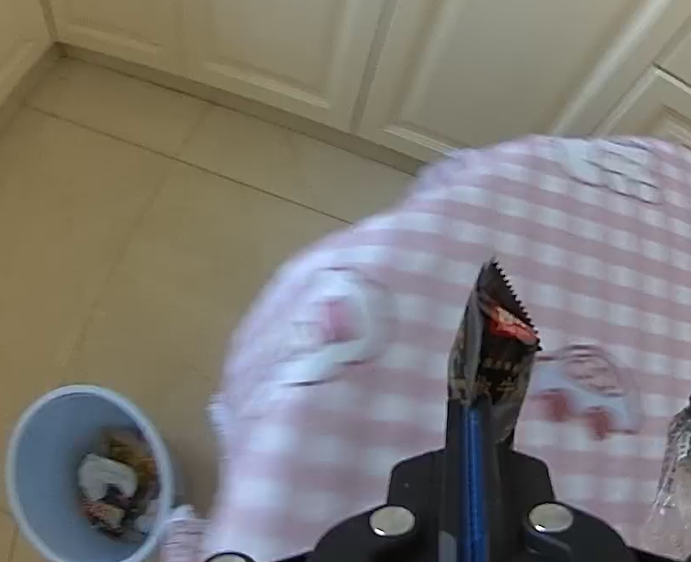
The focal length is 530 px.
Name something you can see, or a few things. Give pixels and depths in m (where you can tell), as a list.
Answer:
- pale blue round bin (30, 506)
- beige tiled floor (56, 224): 0.983 m
- red label (494, 348): 0.125 m

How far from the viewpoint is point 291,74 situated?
0.963m

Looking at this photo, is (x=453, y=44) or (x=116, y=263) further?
(x=116, y=263)

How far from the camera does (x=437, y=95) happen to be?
879 mm

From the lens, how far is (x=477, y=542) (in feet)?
0.255

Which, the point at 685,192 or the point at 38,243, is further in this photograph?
the point at 38,243

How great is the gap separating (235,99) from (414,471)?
44.31 inches

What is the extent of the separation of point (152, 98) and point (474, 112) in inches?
29.11

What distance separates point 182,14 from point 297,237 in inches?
19.83

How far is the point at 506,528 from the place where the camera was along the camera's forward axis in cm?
7.8

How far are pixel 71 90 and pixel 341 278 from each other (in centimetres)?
119.1

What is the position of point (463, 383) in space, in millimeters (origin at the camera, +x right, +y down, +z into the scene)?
(28, 24, 122)

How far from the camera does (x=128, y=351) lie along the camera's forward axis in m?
0.907

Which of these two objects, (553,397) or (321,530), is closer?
(321,530)

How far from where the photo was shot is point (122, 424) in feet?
2.449

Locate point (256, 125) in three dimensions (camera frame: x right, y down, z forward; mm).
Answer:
(-207, -339, 1128)

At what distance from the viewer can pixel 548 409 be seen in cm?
23.5

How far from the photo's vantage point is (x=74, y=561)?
0.547 metres
